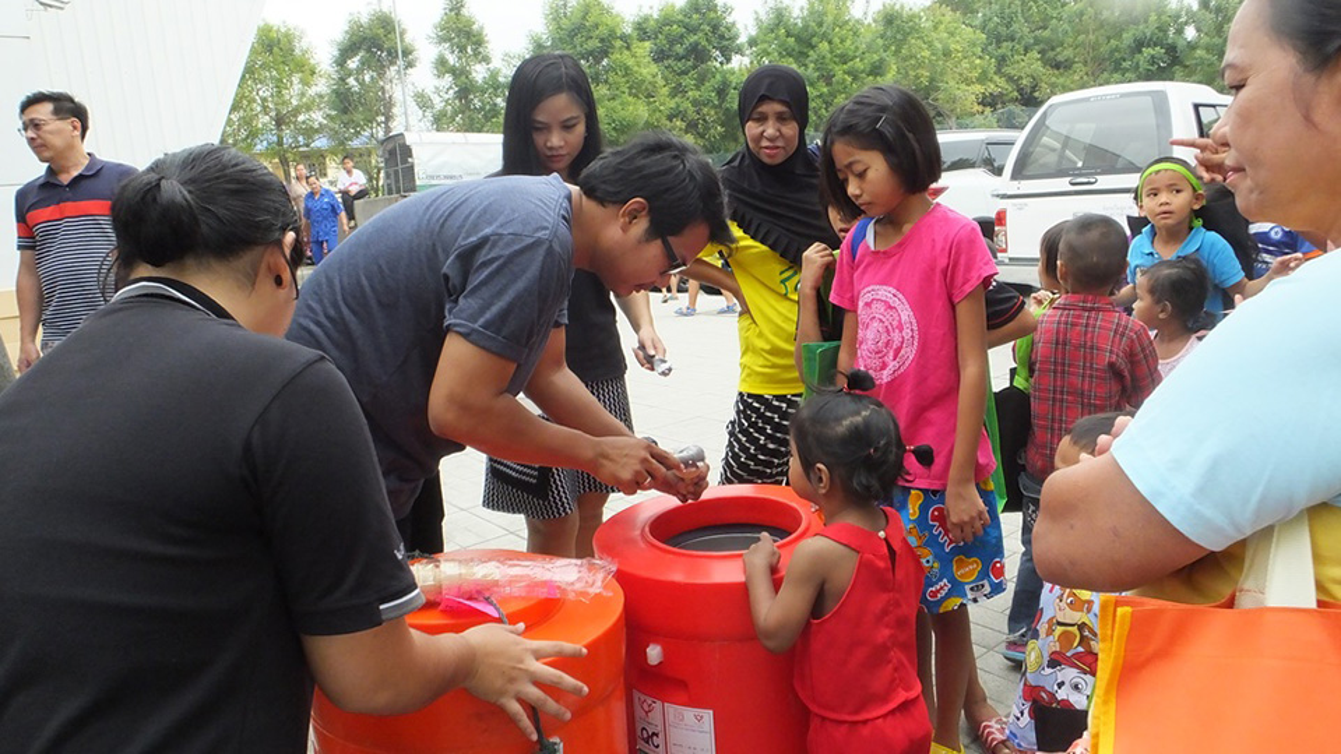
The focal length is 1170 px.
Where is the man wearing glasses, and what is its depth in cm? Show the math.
Pixel: (506, 314)
Opposite edges: (359, 402), (715, 176)
Span in pixels = sqrt((715 - 359)^2 + (402 - 176)^2) = 422 px
Actual span ≈ 68.8 cm
Depth = focal length * actual span / span in pixels = 1170 * 68.8 / 422 = 190.7 cm
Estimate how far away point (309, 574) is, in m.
1.355
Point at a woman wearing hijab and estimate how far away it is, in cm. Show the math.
Pixel: (766, 267)
Opposite edges: (757, 481), (778, 66)
Span in pixels = sqrt((778 - 757)^2 + (481 - 66)^2) = 416 px
Actual span ≈ 97.7 cm
Depth = focal length * actual span / span in pixels = 1170 * 97.7 / 416 = 274.8 cm
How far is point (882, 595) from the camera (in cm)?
197.1
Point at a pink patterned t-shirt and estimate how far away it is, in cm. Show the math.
Pixel: (917, 327)
Opposite edges: (914, 224), (933, 489)
Span in pixels = sqrt((933 - 914)^2 + (489 - 224)^2) = 266 px
Actual span ≈ 51.1 cm
Depth = focal length * actual span / span in pixels = 1170 * 51.1 / 266 = 224.8 cm
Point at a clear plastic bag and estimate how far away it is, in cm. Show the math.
Pixel: (510, 577)
Opposite edges: (415, 577), (613, 574)
Span in pixels = sqrt((613 - 415)^2 + (577 - 574)^2) = 198 px
Actual span ≈ 30.8 cm
Depth = focal length * actual span / span in pixels = 1170 * 30.8 / 198 = 182.0 cm
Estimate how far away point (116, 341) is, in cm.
135.7
